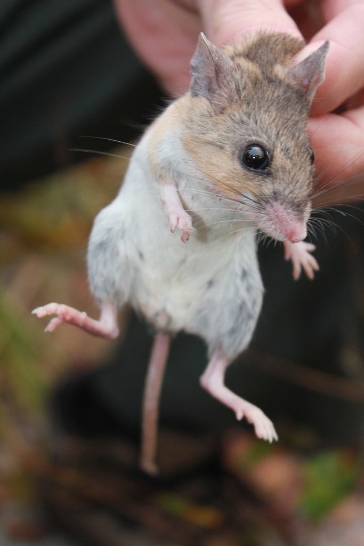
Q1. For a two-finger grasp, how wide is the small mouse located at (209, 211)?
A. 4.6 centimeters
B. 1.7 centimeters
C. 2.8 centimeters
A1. A. 4.6 centimeters

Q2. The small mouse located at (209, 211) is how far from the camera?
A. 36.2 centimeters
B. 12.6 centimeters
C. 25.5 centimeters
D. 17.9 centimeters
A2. D. 17.9 centimeters

